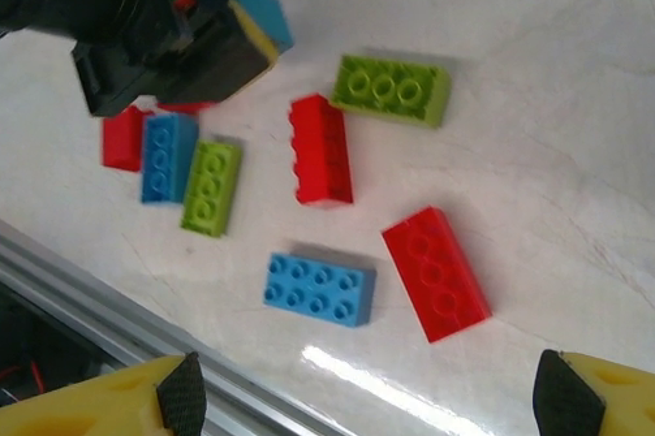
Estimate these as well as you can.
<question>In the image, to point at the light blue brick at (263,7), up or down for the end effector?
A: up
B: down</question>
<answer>A</answer>
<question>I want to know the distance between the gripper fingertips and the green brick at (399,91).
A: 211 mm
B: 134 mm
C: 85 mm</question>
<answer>A</answer>
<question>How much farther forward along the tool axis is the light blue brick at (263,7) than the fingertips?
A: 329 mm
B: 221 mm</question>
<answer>B</answer>
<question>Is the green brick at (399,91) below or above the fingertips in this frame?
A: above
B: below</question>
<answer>A</answer>
